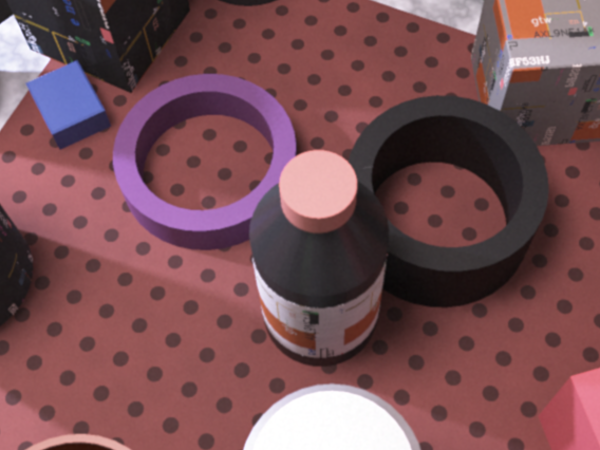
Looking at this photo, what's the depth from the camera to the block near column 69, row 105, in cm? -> 51.0 centimetres
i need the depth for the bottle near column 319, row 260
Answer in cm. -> 36.1 centimetres
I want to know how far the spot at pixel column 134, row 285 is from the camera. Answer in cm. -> 47.9 centimetres
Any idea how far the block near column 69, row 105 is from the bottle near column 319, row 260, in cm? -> 22.0 centimetres
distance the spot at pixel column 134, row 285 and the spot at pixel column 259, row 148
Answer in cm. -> 10.7 centimetres
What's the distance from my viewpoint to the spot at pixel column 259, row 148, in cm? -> 51.6 centimetres
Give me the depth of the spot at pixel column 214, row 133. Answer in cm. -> 52.1 centimetres
